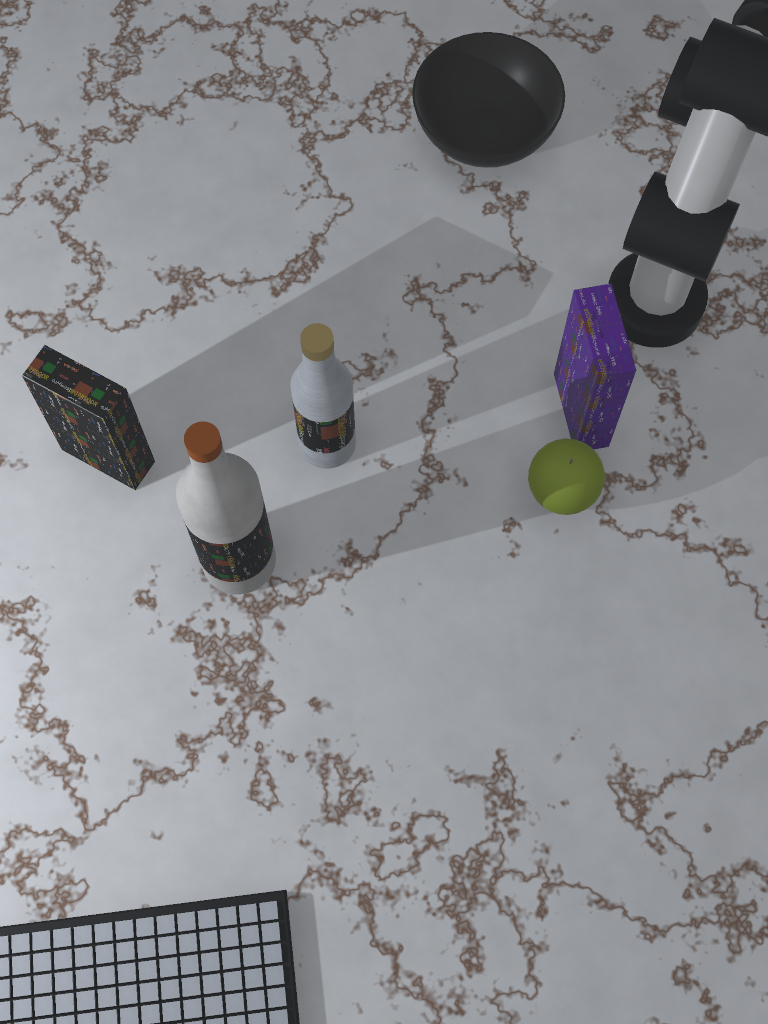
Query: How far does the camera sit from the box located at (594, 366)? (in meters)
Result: 1.31 meters
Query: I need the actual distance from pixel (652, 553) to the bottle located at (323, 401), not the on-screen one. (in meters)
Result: 0.38 meters
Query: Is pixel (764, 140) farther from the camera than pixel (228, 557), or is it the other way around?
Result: pixel (764, 140)
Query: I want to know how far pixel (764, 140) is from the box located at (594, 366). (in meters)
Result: 0.48 meters
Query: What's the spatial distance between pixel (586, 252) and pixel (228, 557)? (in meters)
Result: 0.56 meters
